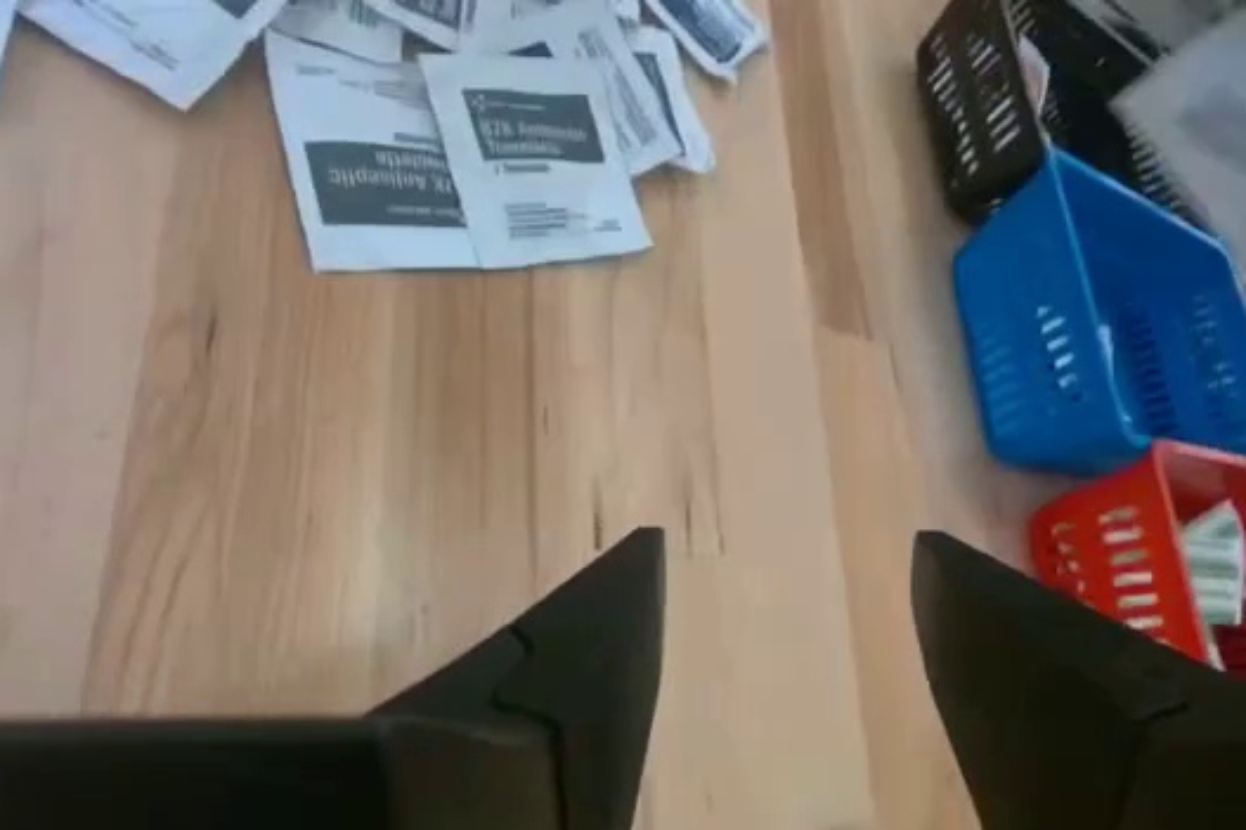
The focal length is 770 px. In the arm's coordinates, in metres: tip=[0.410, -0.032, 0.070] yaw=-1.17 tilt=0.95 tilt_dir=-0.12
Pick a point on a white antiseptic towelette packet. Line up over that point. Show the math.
White antiseptic towelette packet: at (173, 43)
Going straight down, the gripper lands at: (551, 635)
Error right in the picture: about -0.098 m
Error up in the picture: about 0.110 m
Picture right, in the arm's axes = (cos(yaw), sin(yaw)) = (cos(-1.17), sin(-1.17)) = (0.390, -0.921)
Picture up, in the arm's axes = (-sin(yaw), cos(yaw)) = (0.921, 0.390)
Move = error right * picture right + error up * picture up = -0.098 * (0.390, -0.921) + 0.110 * (0.921, 0.390) = (0.063, 0.133) m
Goal = tip + move = (0.410, -0.032) + (0.063, 0.133) = (0.473, 0.101) m
Length of the move = sqrt(0.063^2 + 0.133^2) = 0.147 m
Lined up to begin with (within 0.02 m)? 0.147 >= 0.02, so no
